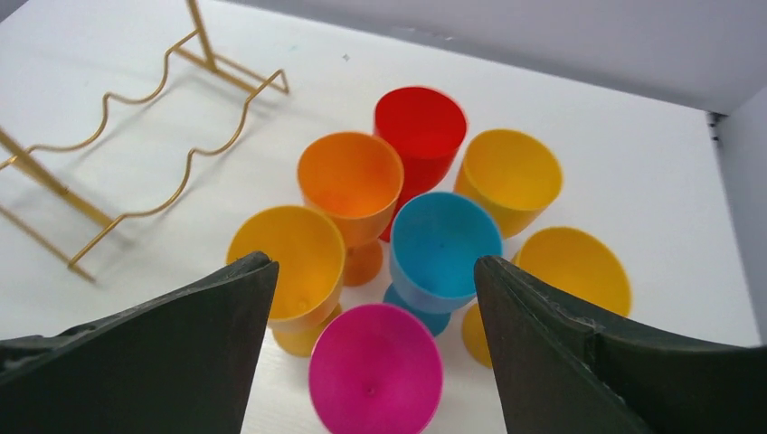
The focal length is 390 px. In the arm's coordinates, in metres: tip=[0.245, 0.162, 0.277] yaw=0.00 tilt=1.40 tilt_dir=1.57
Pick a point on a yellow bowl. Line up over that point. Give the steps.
Yellow bowl: pixel (563, 255)
Going straight down, the gripper lands at: (363, 350)
Error right in the picture ≈ 0.150 m
Error up in the picture ≈ 0.066 m
Picture right, in the arm's axes = (cos(yaw), sin(yaw)) = (cos(0.00), sin(0.00)) = (1.000, 0.000)
Picture up, in the arm's axes = (-sin(yaw), cos(yaw)) = (0.000, 1.000)
Move = error right × picture right + error up × picture up = 0.150 × (1.000, 0.000) + 0.066 × (0.000, 1.000) = (0.150, 0.066) m
New position = tip + move = (0.245, 0.162) + (0.150, 0.066) = (0.395, 0.228) m
Length of the move = √(0.150² + 0.066²) = 0.164 m
Already lined up (within 0.02 m)? 0.164 ≥ 0.02, so no
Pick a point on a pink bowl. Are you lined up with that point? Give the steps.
Pink bowl: pixel (376, 362)
Going straight down, the gripper lands at: (363, 350)
Error right in the picture ≈ 0.011 m
Error up in the picture ≈ -0.005 m
Picture right, in the arm's axes = (cos(yaw), sin(yaw)) = (cos(0.00), sin(0.00)) = (1.000, 0.000)
Picture up, in the arm's axes = (-sin(yaw), cos(yaw)) = (0.000, 1.000)
Move = error right × picture right + error up × picture up = 0.011 × (1.000, 0.000) + (-0.005) × (0.000, 1.000) = (0.011, -0.005) m
New position = tip + move = (0.245, 0.162) + (0.011, -0.005) = (0.256, 0.157) m
Length of the move = √(0.011² + (-0.005)²) = 0.012 m
Lined up (within 0.02 m)? 0.012 < 0.02, so yes
